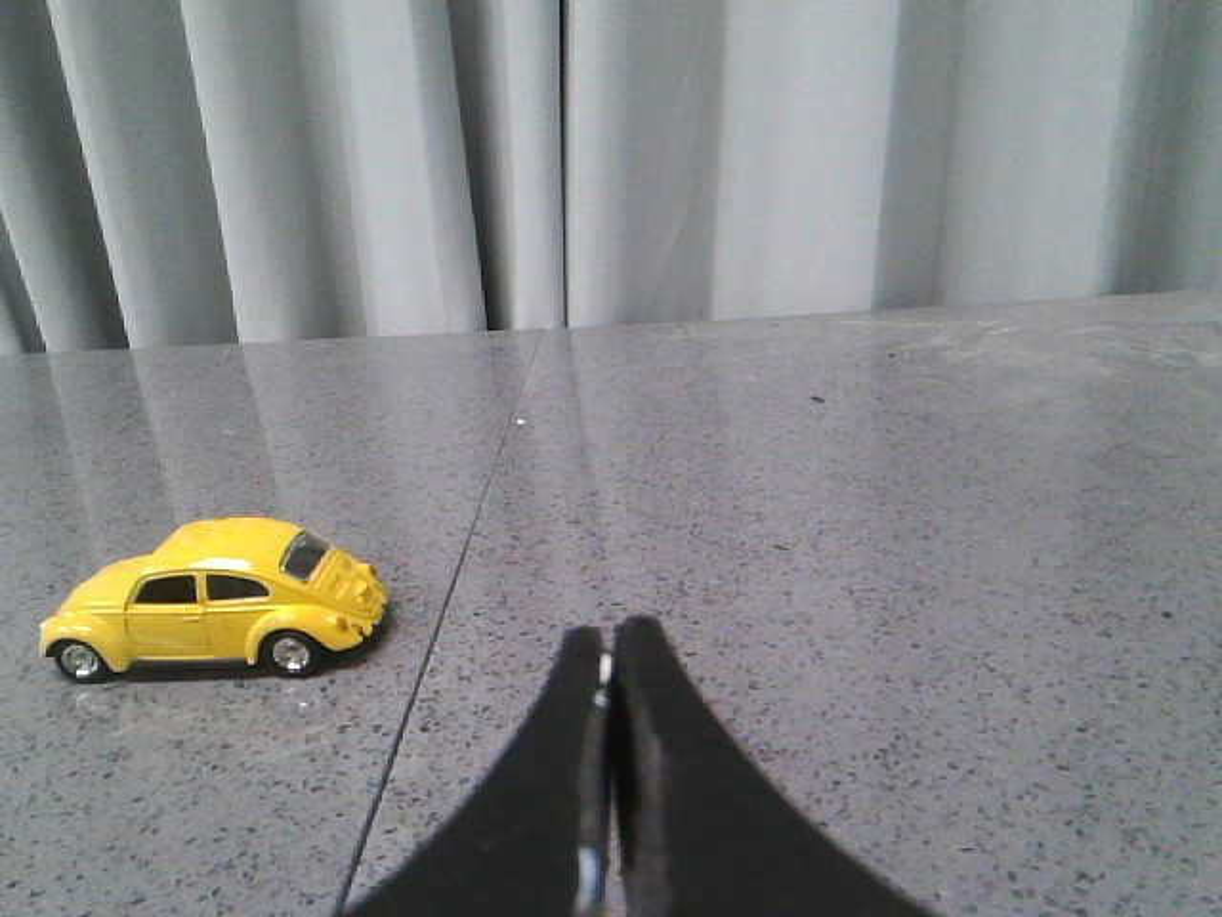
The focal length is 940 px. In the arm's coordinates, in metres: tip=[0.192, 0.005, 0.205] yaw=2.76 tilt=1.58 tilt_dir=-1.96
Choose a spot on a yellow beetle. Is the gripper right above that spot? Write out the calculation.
Yellow beetle: at (256, 591)
Where the gripper would land: below the picture
Error right in the picture ≈ -0.121 m
Error up in the picture ≈ 0.162 m
Picture right, in the arm's axes = (cos(yaw), sin(yaw)) = (cos(2.76), sin(2.76)) = (-0.928, 0.372)
Picture up, in the arm's axes = (-sin(yaw), cos(yaw)) = (-0.372, -0.928)
Move = error right × picture right + error up × picture up = -0.121 × (-0.928, 0.372) + 0.162 × (-0.372, -0.928) = (0.052, -0.195) m
New position = tip + move = (0.192, 0.005) + (0.052, -0.195) = (0.244, -0.190) m
Distance to move = √(0.052² + (-0.195)²) = 0.202 m
Lined up (within 0.02 m)? 0.202 ≥ 0.02, so no
